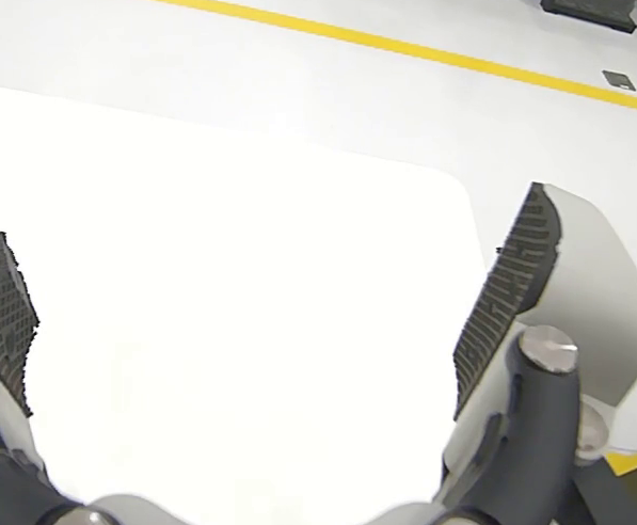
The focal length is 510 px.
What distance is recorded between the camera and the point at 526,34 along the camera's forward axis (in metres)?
2.160

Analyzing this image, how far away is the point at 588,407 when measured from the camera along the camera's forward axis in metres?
0.094

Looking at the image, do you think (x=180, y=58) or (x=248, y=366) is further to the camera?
(x=180, y=58)

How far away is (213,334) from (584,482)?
28.5 cm

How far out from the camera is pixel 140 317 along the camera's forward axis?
0.342 m

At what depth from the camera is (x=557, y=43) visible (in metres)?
2.183

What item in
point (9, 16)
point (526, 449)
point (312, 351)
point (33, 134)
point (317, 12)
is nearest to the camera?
point (526, 449)

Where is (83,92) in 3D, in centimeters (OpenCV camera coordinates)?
(-68.6, -48.2, 139.0)

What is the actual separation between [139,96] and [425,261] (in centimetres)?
127.5

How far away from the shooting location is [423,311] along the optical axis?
1.291 ft

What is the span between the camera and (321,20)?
187.5cm

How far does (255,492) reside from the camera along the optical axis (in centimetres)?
29.7

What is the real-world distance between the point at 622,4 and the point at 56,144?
9.097 ft

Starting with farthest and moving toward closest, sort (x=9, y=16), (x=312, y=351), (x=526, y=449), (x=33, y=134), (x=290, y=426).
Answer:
(x=9, y=16) > (x=33, y=134) > (x=312, y=351) > (x=290, y=426) > (x=526, y=449)

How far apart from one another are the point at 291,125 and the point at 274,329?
122.0 centimetres

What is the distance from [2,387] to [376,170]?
0.416 meters

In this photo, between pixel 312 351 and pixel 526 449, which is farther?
pixel 312 351

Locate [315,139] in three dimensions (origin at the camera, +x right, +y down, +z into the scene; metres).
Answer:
(-0.023, -0.354, 1.475)

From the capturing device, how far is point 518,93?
73.44 inches

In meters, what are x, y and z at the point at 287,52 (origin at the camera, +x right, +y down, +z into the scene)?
(-0.121, -0.717, 1.706)

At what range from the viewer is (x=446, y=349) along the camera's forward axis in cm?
37.8

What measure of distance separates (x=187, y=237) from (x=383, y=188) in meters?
0.181
